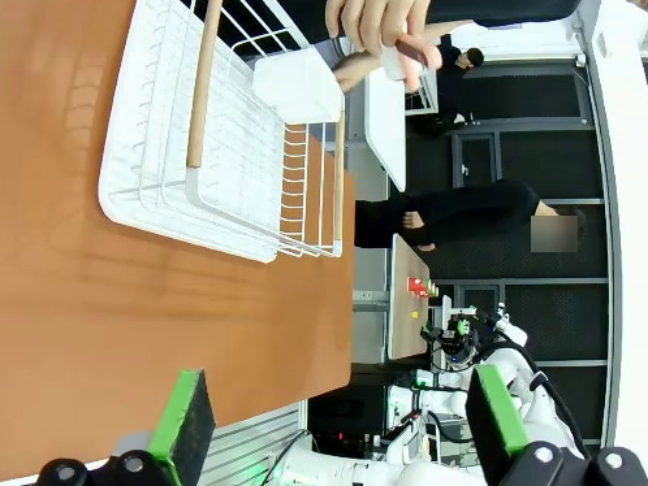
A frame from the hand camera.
| farther item, the point at [333, 335] vs the point at [332, 428] | point at [332, 428] |
| farther item, the point at [270, 87] vs the point at [78, 294] | point at [270, 87] |
| farther item, the point at [275, 285] vs the point at [194, 272] | point at [275, 285] |
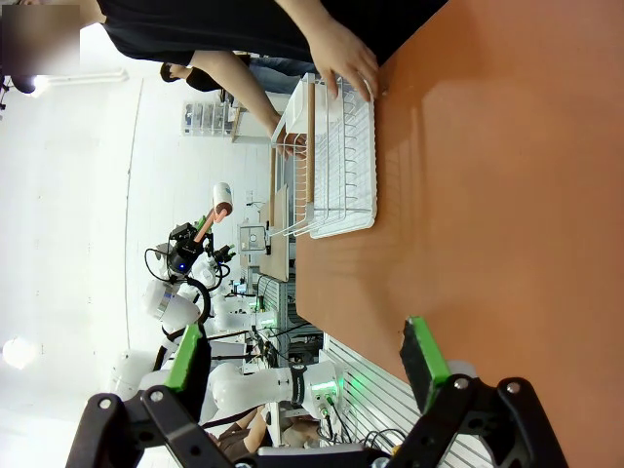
| farther item, the point at [336, 403] vs the point at [8, 263] | point at [8, 263] |
| farther item, the point at [329, 291] vs the point at [433, 314] | point at [329, 291] |
| farther item, the point at [35, 112] vs the point at [448, 21] | point at [35, 112] |
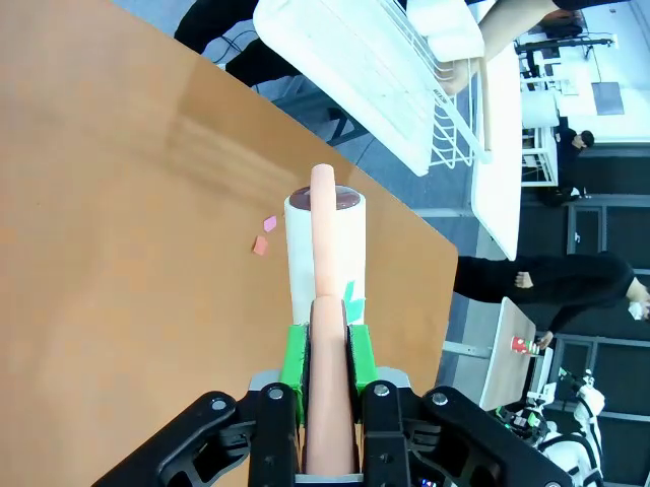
| farther item, the point at [294, 146] vs the point at [423, 308] | point at [423, 308] |
| farther item, the point at [202, 387] vs the point at [139, 248] | point at [202, 387] |
| farther item, the point at [558, 222] vs the point at [106, 179] | point at [558, 222] |
